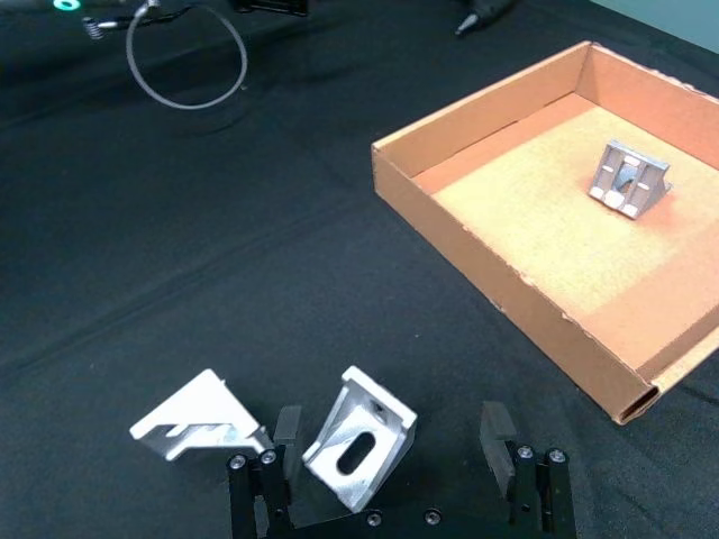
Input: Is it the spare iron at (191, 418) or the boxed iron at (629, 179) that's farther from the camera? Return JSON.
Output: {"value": "boxed iron"}
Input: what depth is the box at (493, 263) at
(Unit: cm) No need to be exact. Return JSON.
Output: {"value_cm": 23}
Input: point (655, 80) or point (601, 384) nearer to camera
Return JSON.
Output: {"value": "point (601, 384)"}
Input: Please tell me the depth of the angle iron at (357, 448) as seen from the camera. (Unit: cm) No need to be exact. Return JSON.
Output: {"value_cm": 20}
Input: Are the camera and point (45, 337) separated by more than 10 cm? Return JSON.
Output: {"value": true}
